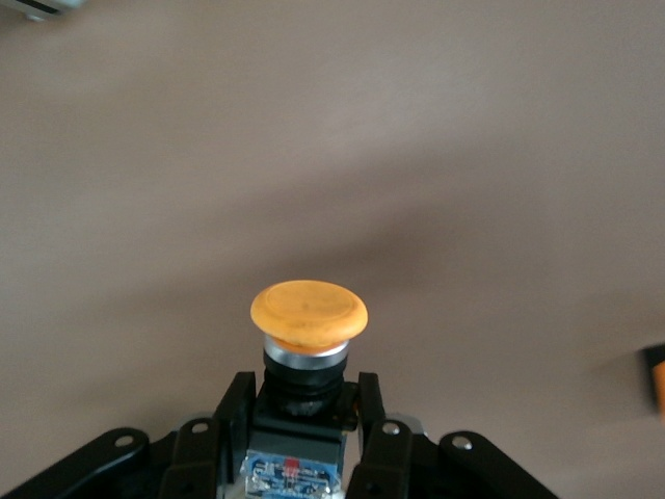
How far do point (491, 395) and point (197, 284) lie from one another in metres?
0.385

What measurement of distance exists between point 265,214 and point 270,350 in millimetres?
335

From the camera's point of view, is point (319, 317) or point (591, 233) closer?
point (319, 317)

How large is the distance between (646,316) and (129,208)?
0.605m

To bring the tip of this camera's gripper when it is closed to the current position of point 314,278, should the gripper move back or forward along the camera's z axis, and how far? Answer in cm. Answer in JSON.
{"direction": "forward", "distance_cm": 30.9}

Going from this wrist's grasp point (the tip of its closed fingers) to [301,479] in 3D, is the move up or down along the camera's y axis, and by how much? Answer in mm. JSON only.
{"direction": "down", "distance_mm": 19}

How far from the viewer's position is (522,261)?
17.48 inches

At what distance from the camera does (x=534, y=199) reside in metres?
0.425

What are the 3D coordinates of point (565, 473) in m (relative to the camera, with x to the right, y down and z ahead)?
(0.297, 0.286, 0.512)

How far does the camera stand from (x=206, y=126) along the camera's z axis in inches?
17.17

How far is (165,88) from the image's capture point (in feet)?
1.407

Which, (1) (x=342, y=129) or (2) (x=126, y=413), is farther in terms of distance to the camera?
(2) (x=126, y=413)

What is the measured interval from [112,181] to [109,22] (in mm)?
166

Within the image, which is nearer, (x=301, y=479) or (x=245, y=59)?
(x=301, y=479)

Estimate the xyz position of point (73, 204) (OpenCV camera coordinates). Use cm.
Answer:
(-31.2, -5.6, 47.5)

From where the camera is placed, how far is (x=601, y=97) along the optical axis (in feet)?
1.288

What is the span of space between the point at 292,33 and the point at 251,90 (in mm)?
70

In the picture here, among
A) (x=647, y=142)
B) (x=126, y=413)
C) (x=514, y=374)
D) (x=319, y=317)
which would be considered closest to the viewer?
(x=319, y=317)

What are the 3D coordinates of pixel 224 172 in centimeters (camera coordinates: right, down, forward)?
(-12.3, -8.8, 44.8)

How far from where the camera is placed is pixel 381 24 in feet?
1.290

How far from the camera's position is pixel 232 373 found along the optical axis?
0.518 metres

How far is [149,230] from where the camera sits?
475 mm

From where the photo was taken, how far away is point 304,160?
1.432 ft

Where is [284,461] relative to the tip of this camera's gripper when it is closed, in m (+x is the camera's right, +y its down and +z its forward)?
(-0.006, 0.011, -0.029)

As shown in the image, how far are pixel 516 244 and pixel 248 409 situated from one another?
1.241ft

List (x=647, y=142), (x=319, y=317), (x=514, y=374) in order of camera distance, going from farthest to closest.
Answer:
1. (x=514, y=374)
2. (x=647, y=142)
3. (x=319, y=317)

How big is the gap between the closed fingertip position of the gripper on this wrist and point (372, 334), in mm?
328
